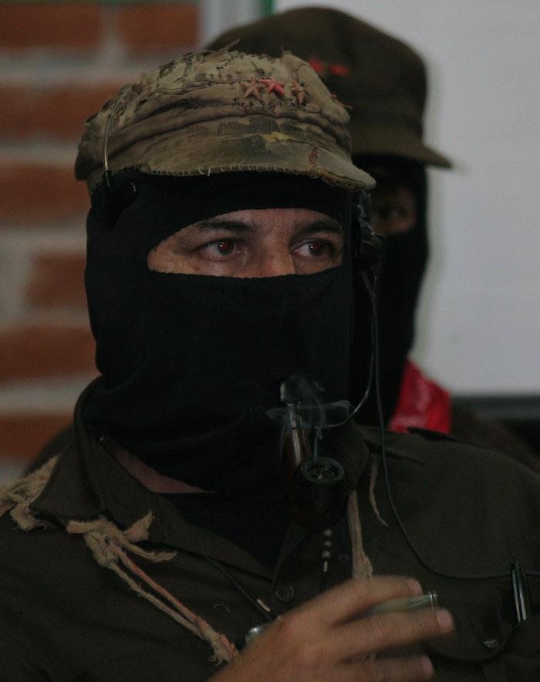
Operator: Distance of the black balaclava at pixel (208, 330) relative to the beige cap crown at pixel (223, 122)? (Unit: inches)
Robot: approximately 5.5 in
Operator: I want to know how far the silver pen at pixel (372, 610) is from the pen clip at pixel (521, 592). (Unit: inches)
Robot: approximately 5.8 in
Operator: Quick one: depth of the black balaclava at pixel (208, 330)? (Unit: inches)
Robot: approximately 36.8 in
